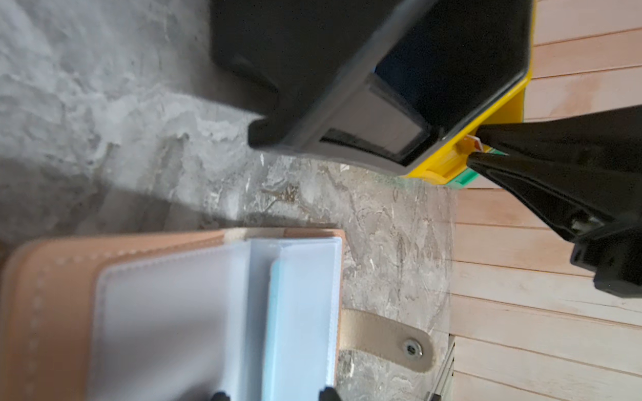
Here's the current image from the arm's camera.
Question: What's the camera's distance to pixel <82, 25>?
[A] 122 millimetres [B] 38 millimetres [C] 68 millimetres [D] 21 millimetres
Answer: [C]

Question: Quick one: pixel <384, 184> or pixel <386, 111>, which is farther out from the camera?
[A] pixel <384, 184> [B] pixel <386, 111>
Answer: [A]

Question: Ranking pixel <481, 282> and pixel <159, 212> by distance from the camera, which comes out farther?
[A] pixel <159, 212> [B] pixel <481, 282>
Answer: [B]

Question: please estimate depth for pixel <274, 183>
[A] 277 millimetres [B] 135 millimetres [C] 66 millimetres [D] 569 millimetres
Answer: [B]

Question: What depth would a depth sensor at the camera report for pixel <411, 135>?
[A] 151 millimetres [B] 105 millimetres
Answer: [A]

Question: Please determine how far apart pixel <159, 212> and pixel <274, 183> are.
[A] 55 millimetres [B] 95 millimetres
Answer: [A]

